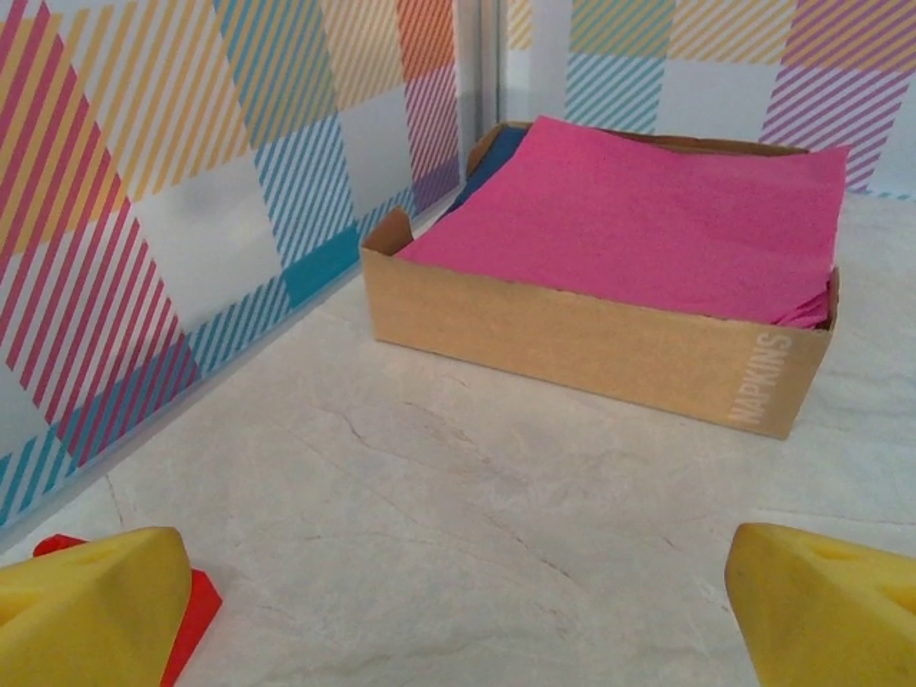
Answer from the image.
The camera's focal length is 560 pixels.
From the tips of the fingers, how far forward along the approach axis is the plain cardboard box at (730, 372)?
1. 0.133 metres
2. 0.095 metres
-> 1
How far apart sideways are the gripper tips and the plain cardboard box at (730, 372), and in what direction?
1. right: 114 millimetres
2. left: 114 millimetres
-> 1
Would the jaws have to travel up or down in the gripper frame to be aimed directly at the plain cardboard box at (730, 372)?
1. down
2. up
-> 1
